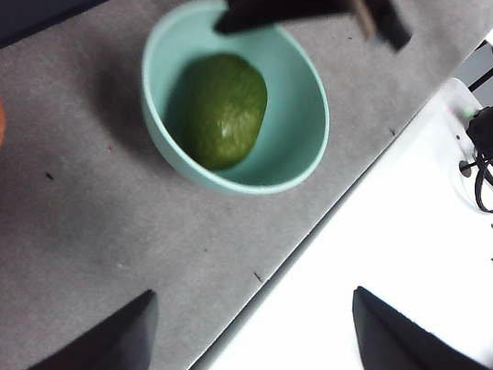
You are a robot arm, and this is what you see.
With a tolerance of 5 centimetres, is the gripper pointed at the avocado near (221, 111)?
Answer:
yes
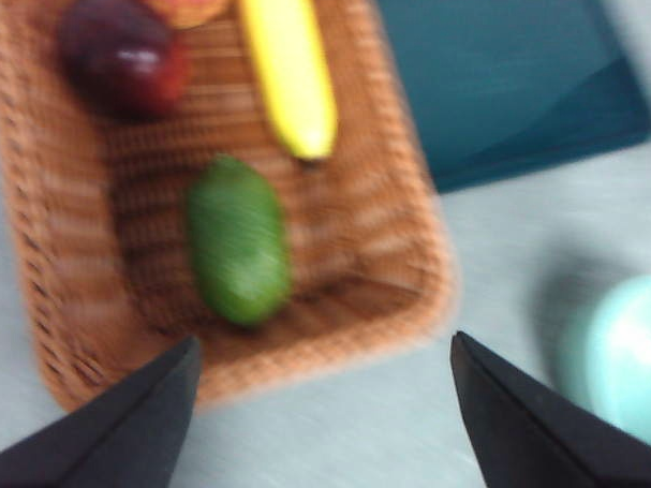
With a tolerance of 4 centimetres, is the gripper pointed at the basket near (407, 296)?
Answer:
no
